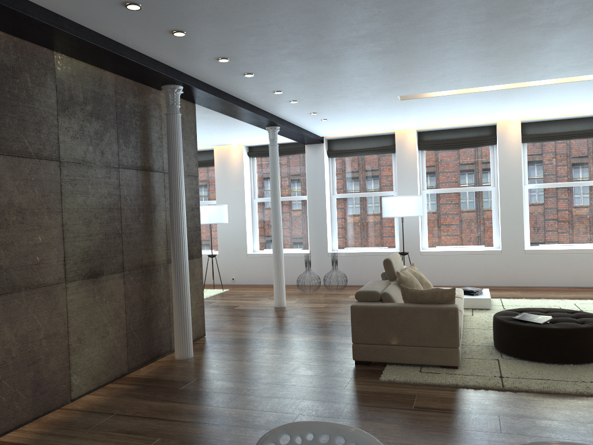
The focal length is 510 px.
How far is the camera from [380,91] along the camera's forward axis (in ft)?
21.3

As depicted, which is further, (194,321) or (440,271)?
(440,271)

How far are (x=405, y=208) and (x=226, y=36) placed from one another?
5.20 m

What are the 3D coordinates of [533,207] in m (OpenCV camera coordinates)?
(4.39, -0.27, 9.50)

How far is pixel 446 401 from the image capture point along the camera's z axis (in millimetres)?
3958

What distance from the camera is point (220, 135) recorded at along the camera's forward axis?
950 centimetres

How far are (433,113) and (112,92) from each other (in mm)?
5128

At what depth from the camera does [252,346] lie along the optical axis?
5.87 metres

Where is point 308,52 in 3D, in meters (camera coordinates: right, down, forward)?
(0.11, -1.59, 4.81)

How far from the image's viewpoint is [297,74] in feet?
18.2

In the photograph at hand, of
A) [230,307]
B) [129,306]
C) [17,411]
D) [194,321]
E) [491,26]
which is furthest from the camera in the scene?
[230,307]

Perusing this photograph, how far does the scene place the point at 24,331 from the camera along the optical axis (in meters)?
3.85

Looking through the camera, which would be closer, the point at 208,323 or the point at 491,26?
the point at 491,26

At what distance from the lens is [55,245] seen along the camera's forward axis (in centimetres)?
416

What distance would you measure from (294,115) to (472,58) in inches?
125

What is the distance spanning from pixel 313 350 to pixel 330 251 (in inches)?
200

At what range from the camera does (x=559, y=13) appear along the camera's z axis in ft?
13.4

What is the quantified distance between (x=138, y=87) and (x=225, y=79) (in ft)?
3.09

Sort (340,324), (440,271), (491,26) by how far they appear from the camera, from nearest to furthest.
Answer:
1. (491,26)
2. (340,324)
3. (440,271)

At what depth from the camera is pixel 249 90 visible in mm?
6188

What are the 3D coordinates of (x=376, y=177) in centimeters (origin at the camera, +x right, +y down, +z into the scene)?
(163, -93, 1045)

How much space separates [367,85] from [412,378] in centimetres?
346

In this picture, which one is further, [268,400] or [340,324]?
[340,324]
